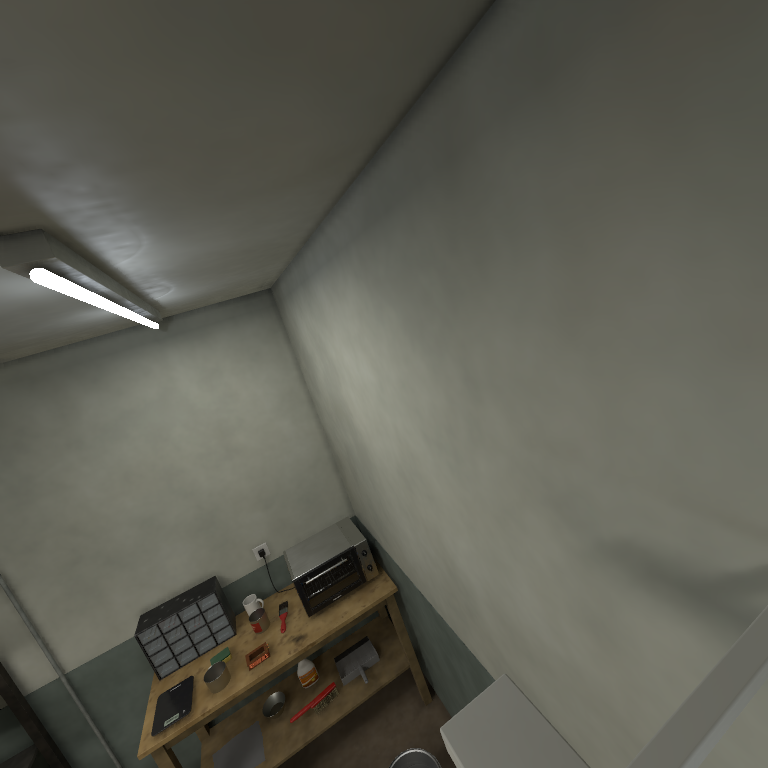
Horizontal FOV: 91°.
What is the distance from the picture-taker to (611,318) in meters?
0.422

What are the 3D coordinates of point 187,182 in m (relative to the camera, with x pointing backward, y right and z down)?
(-0.585, -0.309, -0.316)

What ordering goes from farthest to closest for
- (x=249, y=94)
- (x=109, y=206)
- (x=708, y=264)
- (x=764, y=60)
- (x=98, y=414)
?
(x=98, y=414), (x=109, y=206), (x=249, y=94), (x=708, y=264), (x=764, y=60)

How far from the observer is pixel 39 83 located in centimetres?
32.3

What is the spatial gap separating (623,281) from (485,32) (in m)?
0.327

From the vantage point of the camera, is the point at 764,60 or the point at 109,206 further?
the point at 109,206

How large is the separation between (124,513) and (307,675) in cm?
142.5

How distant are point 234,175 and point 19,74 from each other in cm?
32.2

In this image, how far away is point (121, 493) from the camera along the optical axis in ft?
6.394

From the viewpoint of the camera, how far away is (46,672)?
1876 millimetres

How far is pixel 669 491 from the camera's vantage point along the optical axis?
438 millimetres

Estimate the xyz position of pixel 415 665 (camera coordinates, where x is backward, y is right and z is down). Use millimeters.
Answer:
(-2172, 184, 1642)

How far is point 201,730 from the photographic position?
6.988ft

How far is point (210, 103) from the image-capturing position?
42.0cm

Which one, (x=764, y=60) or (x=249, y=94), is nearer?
(x=764, y=60)

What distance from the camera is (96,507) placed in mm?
1909

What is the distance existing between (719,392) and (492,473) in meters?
0.461

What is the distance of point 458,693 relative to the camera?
5.770 ft

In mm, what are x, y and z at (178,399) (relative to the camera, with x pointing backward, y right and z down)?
(-2023, -1116, 84)

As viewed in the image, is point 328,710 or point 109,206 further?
point 328,710

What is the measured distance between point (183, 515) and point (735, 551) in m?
2.313

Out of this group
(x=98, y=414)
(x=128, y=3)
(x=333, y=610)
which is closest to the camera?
(x=128, y=3)

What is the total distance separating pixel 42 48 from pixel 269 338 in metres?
1.941
